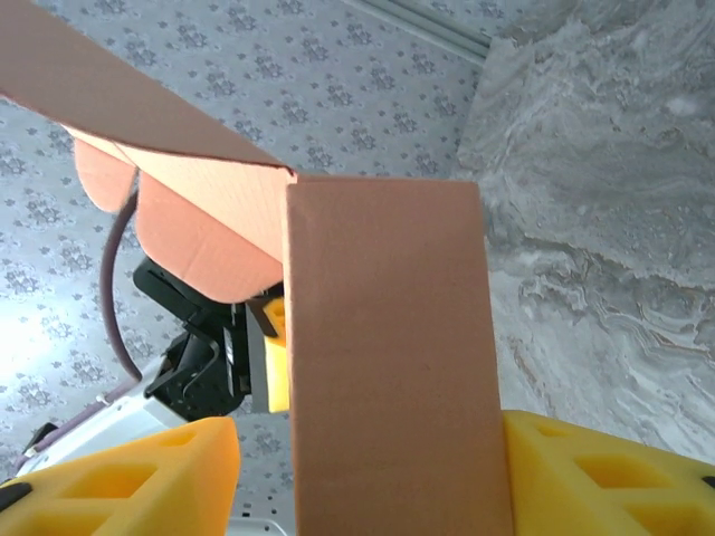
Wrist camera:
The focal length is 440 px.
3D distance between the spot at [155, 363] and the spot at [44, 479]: 33.8 centimeters.
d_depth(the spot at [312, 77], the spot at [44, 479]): 69.3 centimeters.
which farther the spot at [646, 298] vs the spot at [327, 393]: The spot at [646, 298].
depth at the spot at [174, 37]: 70.4 centimeters.
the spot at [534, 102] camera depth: 57.2 centimeters.
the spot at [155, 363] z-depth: 37.5 centimeters.
